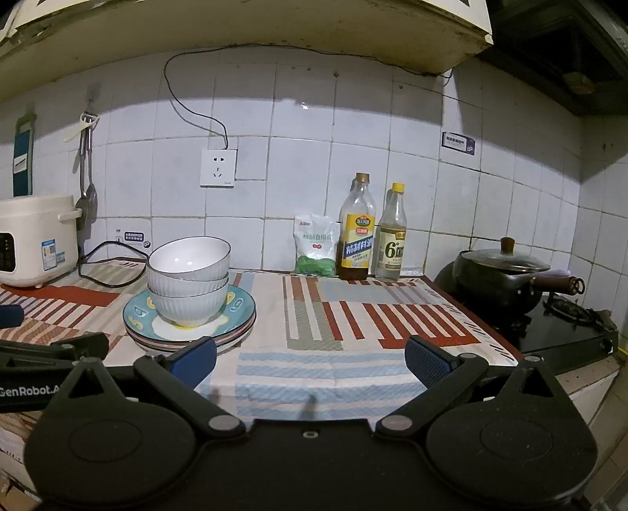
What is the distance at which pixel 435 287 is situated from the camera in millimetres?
705

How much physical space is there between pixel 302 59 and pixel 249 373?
704mm

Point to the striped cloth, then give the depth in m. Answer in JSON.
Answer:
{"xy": [353, 315], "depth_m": 0.523}

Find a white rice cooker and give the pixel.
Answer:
(37, 240)

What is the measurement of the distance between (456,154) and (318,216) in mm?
437

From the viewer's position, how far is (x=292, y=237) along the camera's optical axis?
2.405 ft

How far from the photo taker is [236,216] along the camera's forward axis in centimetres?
70.1

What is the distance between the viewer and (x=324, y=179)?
0.70 metres

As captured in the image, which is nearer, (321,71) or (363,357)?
(363,357)

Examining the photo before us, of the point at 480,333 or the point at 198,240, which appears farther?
the point at 480,333

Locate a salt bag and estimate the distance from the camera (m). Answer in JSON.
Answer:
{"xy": [316, 248], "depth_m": 0.707}

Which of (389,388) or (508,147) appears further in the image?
(508,147)

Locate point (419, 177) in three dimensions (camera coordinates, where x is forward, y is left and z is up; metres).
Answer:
(0.716, -0.290, 0.255)

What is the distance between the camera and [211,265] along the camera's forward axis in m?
0.35

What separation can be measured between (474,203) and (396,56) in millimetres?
468

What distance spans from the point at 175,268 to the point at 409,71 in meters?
0.74

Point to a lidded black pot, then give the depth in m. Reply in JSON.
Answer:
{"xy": [502, 275], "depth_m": 0.542}

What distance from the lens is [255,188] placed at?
0.69 m

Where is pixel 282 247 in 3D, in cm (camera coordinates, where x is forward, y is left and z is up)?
(73.8, 7.2, 6.5)

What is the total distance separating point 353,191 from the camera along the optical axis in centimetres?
69.0

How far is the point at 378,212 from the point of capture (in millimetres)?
734
